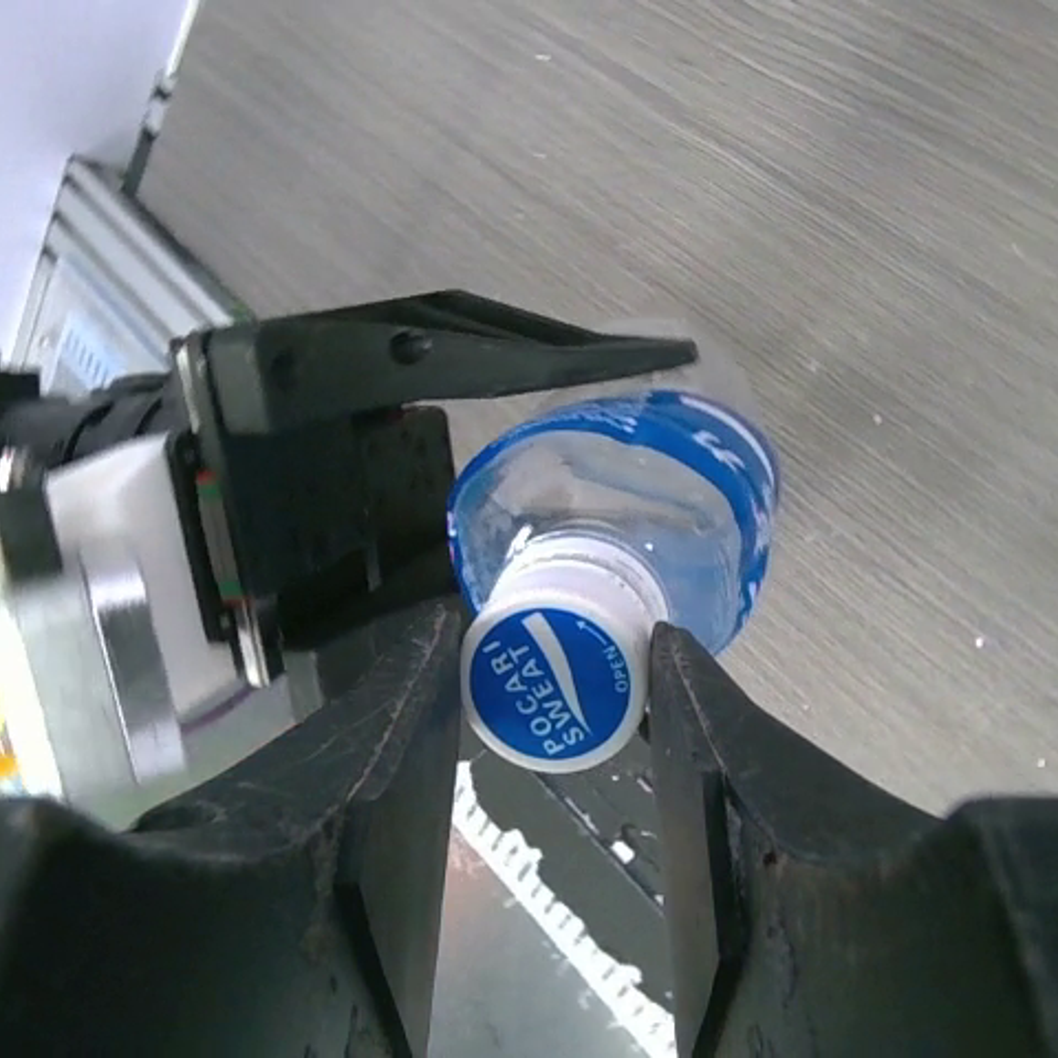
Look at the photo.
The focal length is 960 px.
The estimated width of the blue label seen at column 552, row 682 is 24 mm.
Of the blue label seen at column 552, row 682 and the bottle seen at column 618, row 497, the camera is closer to the blue label.
